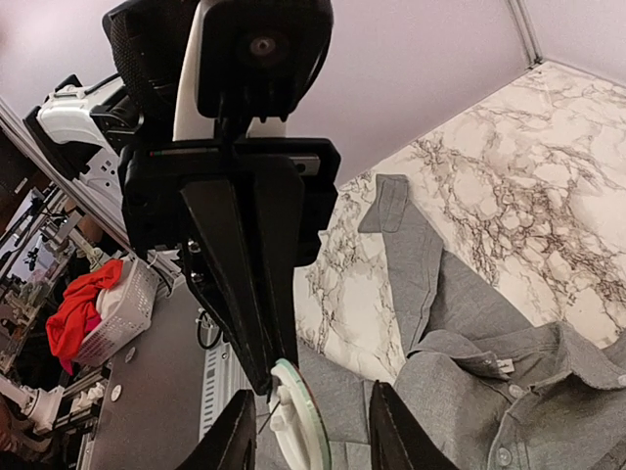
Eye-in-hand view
The estimated depth of point [313, 90] from the camera is 23.8 inches.
Between point [205, 316] and point [553, 166], the one that lies farther from the camera is point [205, 316].
From the viewpoint of this photo, point [532, 44] is 21.5 inches away.
Of point [73, 119] and point [74, 55], the one sitting further away is point [74, 55].
The 3D distance between point [532, 44] and point [73, 119] comes to 33.1 inches.
Along the camera's viewing axis, point [134, 129] is 8.3 inches out.
